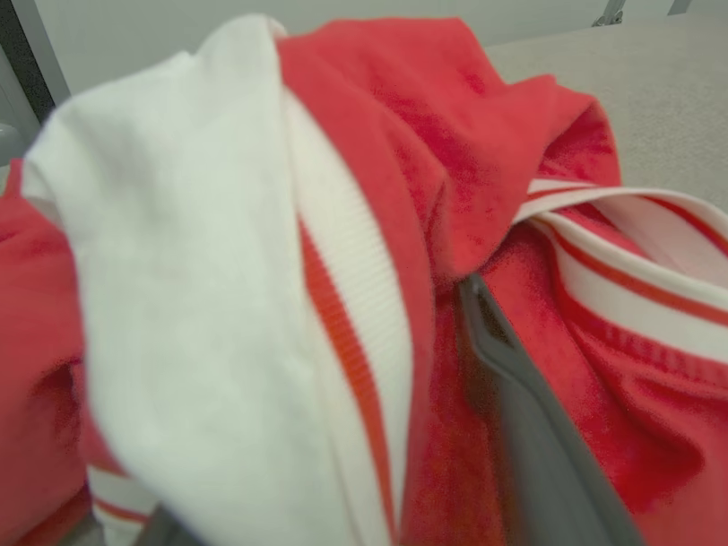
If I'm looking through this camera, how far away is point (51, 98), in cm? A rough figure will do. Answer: 45 cm
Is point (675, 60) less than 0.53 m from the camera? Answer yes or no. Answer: yes
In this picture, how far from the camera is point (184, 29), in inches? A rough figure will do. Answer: 19 in
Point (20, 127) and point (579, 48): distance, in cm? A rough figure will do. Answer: 56 cm
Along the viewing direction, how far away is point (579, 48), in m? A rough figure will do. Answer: 0.40 m
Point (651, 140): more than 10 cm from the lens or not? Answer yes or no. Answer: yes
